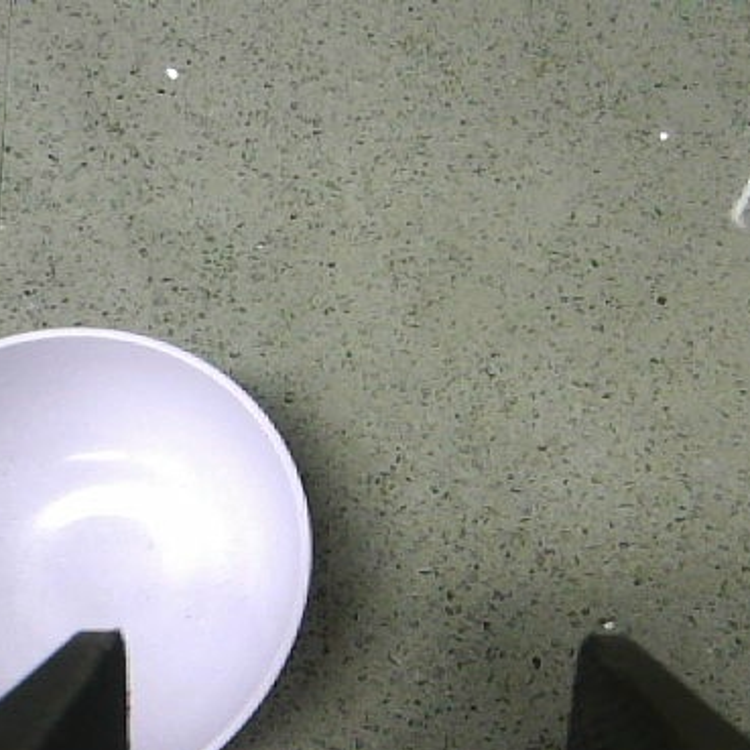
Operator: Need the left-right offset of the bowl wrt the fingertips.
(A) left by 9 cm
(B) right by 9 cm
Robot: (A) left by 9 cm
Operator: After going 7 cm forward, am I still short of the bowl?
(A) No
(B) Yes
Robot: (B) Yes
